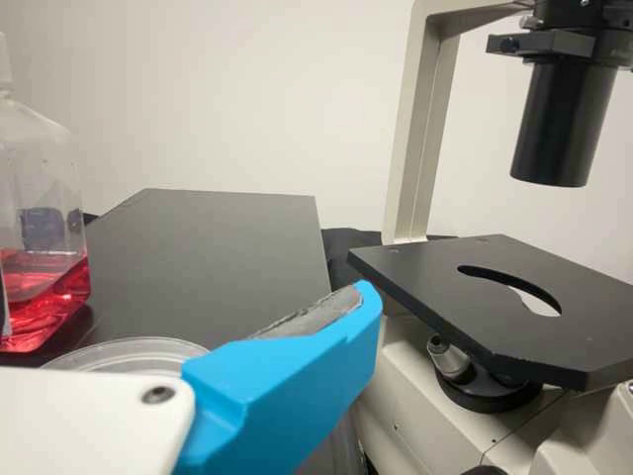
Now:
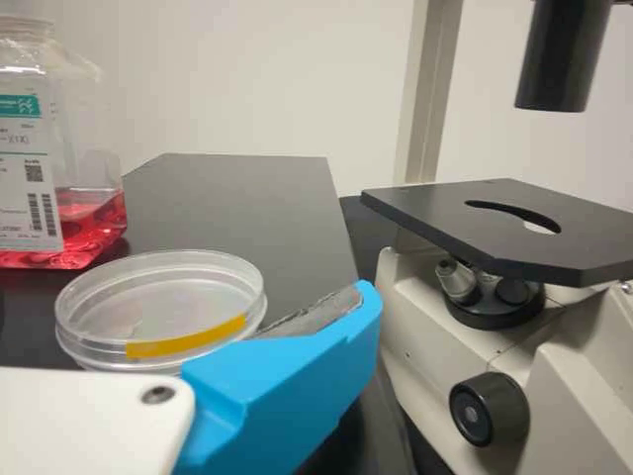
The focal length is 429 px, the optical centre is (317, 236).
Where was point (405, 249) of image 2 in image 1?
[393, 312]
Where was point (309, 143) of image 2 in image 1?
[297, 174]
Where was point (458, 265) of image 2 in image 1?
[451, 346]
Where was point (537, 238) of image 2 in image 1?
[538, 323]
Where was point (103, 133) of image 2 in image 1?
[65, 197]
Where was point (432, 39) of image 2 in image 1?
[425, 93]
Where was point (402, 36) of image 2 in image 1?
[393, 70]
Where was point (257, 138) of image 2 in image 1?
[245, 166]
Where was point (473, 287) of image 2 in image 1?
[466, 366]
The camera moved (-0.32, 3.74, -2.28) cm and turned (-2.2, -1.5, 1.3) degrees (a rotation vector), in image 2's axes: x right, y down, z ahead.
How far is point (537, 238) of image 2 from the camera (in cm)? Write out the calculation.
Match in image 1: (538, 323)
Lens distortion: small
With the camera's turn undone = (538, 323) rotated by (2.2, 1.5, -1.3) degrees = (553, 302)
Parallax in y = 302 - 238 = 64 px
Pixels from centre = 302 - 236 = 66 px
Depth = (focal length * move down - pixels from centre * move ahead) / parallax = (429 * 3.74 - 66 * (-2.28)) / 64 = (1604.46 - (-150.48)) / 64 = 1754.94 / 64 = 27.4 cm
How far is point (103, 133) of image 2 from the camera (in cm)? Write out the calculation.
Match in image 1: (65, 197)
Lens distortion: small
With the camera's turn undone = (65, 197) rotated by (2.2, 1.5, -1.3) degrees = (78, 187)
Parallax in y = 187 - 133 = 54 px
Pixels from centre = 187 - 236 = -49 px
Depth = (focal length * move down - pixels from centre * move ahead) / parallax = (429 * 3.74 - (-49) * (-2.28)) / 54 = (1604.46 - 111.72) / 54 = 1492.74 / 54 = 27.6 cm
